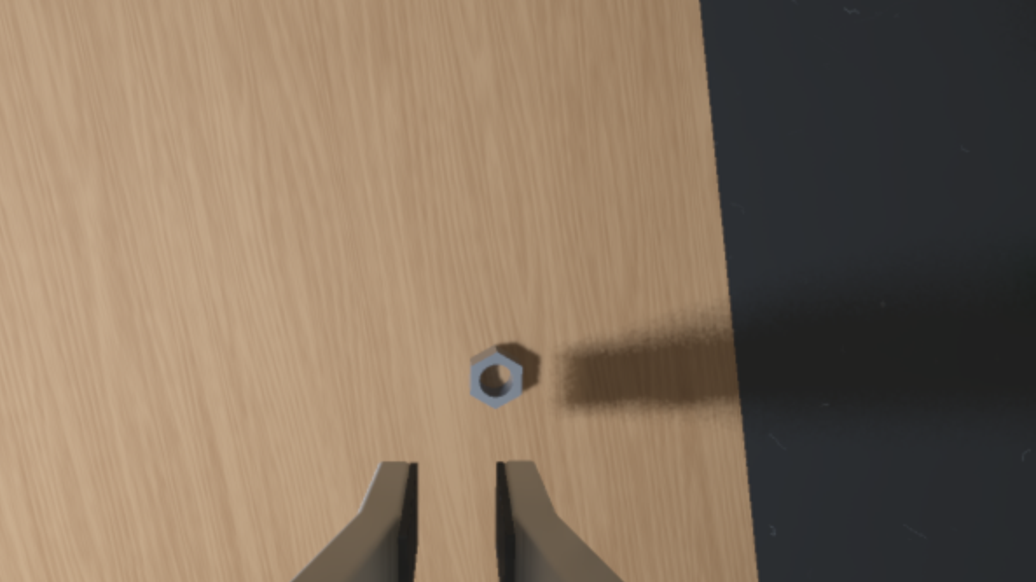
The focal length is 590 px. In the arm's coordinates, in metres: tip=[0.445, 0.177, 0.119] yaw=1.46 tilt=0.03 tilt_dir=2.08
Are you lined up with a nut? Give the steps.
Nut: at (502, 390)
Where the gripper would land: (453, 395)
Gap right in the image ≈ 0.019 m
Gap up in the image ≈ 0.004 m
Image right, in the arm's axes = (cos(yaw), sin(yaw)) = (cos(1.46), sin(1.46)) = (0.111, 0.994)
Image up, in the arm's axes = (-sin(yaw), cos(yaw)) = (-0.994, 0.111)
Move = gap right × image right + gap up × image up = 0.019 × (0.111, 0.994) + 0.004 × (-0.994, 0.111) = (-0.002, 0.019) m
Goal = tip + move = (0.445, 0.177) + (-0.002, 0.019) = (0.443, 0.196) m
Length of the move = √((-0.002)² + 0.019²) = 0.019 m
Lined up (within 0.02 m)? 0.019 < 0.02, so yes
